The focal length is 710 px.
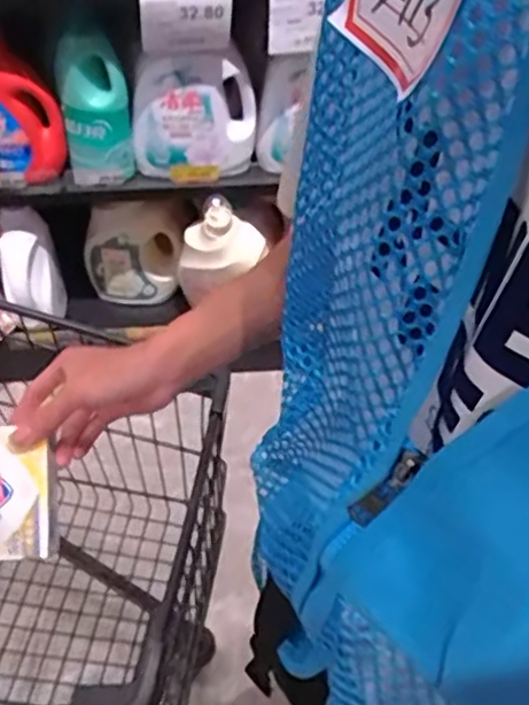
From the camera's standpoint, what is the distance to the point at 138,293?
1.785 m

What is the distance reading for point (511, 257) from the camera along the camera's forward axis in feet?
0.752

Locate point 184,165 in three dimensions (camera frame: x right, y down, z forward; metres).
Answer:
(-0.163, -0.377, 1.406)

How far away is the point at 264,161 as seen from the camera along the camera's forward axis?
1473 mm

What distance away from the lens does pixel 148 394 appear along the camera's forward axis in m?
0.527

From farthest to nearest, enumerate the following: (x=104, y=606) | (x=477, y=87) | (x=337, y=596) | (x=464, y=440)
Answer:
1. (x=104, y=606)
2. (x=337, y=596)
3. (x=464, y=440)
4. (x=477, y=87)

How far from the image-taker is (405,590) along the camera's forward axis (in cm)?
27.4

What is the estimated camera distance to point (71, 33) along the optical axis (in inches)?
46.02

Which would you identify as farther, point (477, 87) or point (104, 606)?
point (104, 606)

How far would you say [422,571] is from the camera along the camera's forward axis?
26.6 centimetres

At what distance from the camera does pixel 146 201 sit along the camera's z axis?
1.643m

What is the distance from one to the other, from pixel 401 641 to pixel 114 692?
0.313m

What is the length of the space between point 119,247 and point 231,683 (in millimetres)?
948

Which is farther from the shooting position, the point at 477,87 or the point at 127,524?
the point at 127,524

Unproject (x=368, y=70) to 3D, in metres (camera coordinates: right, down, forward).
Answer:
(0.040, -0.109, 0.274)

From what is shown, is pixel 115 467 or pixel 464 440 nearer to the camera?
pixel 464 440

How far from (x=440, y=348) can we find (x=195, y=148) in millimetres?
1215

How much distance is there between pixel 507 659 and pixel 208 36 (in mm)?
1149

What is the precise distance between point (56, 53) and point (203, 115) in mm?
290

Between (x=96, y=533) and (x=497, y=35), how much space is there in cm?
88.7

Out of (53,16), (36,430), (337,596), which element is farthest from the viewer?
(53,16)

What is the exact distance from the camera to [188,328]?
0.514 meters

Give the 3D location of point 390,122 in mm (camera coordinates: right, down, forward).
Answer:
(51, -94, 292)
